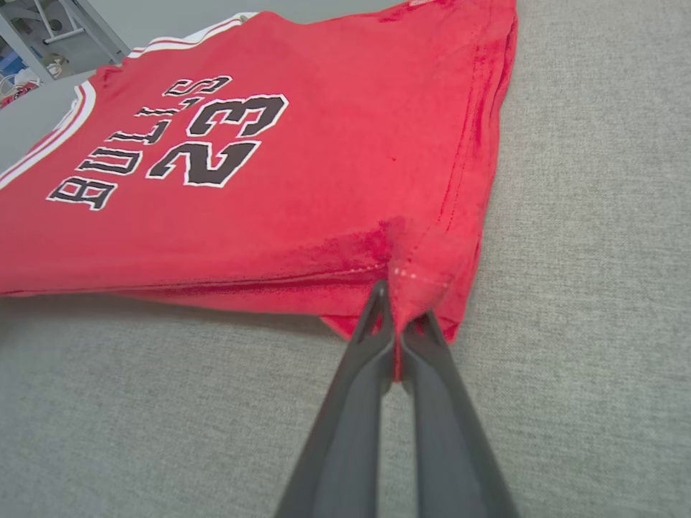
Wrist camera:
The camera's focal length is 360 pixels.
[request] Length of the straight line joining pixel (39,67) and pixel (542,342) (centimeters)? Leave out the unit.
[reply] 152.2
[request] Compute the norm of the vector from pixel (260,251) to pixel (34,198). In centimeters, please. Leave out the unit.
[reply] 21.6
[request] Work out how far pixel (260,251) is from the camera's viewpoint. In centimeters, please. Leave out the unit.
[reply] 17.8
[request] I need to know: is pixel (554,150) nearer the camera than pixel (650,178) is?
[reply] no
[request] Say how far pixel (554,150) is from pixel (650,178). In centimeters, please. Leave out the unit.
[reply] 4.4
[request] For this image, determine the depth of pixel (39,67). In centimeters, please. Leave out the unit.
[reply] 110.7
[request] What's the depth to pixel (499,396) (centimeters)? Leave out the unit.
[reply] 12.7
